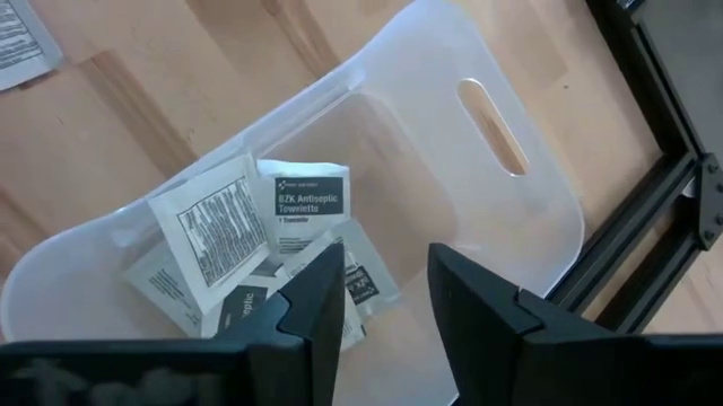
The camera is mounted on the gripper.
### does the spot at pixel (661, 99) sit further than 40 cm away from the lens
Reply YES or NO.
NO

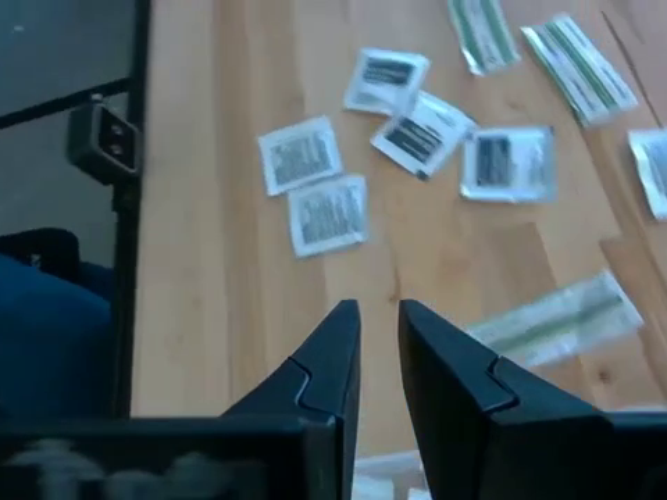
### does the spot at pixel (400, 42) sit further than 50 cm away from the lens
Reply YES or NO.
NO

